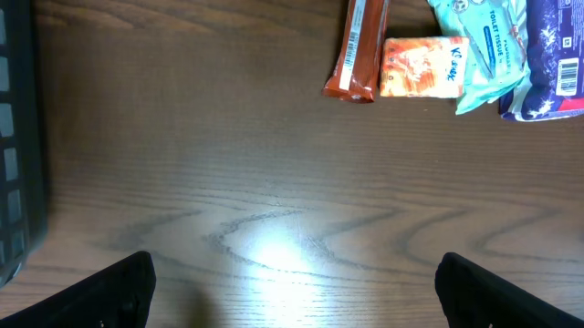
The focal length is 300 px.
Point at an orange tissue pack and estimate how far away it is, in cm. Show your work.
Position in the image: (424, 60)
Edges: (382, 65), (465, 67)
Size in pixels = sqrt((465 - 382)**2 + (67 - 65)**2) = 83 px
Real size ~ 7.6 cm
Distance from the camera = focal length * real size / size in pixels = 300 * 7.6 / 83 = 27.5 cm
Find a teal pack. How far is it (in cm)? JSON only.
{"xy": [479, 19], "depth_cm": 26.3}
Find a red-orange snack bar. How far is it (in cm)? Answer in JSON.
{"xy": [351, 83], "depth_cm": 28.3}
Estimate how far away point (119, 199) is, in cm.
30.8
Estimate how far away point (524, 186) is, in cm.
34.1
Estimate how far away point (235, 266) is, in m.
0.33
